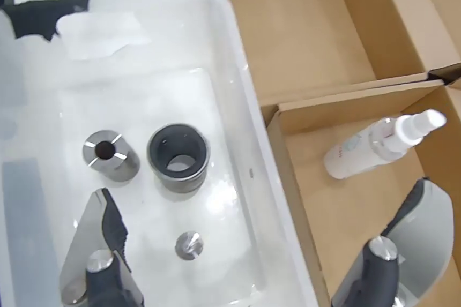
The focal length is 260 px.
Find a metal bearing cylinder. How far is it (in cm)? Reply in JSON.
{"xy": [177, 150], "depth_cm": 24.0}
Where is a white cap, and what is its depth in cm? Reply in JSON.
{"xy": [410, 128], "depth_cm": 19.3}
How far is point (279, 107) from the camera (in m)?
0.242
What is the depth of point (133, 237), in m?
0.260
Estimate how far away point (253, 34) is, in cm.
32.9
